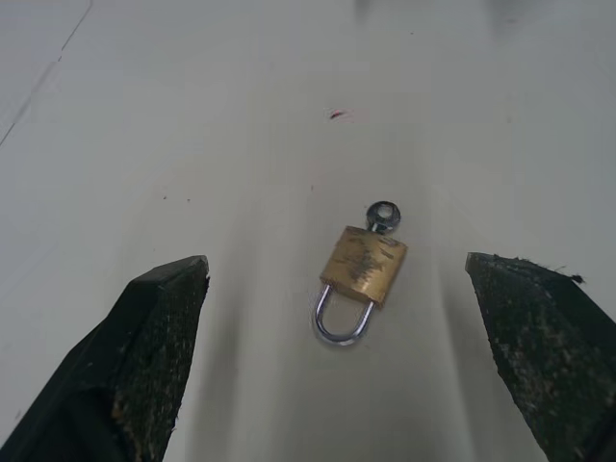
The distance between the lens and pixel (425, 116) is 159 mm.
The scene depth at the key near (382, 216) is 142 mm.
From the key near (382, 216) to pixel (302, 348) it is 56 mm.
